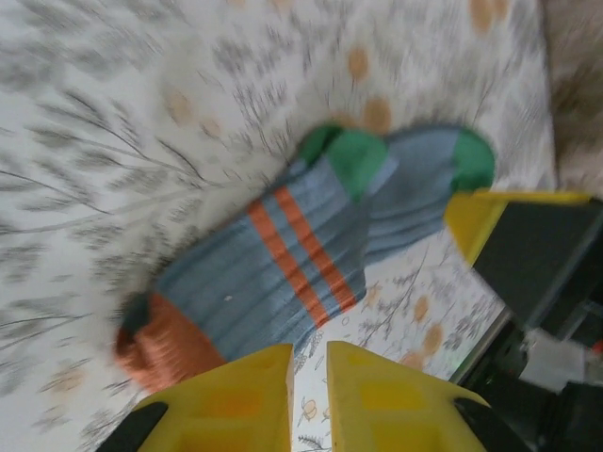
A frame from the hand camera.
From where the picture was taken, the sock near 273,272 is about 204 mm away.
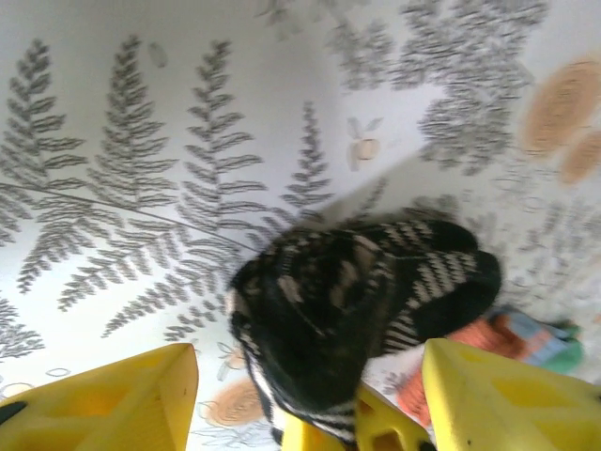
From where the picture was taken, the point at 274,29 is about 90 mm away.
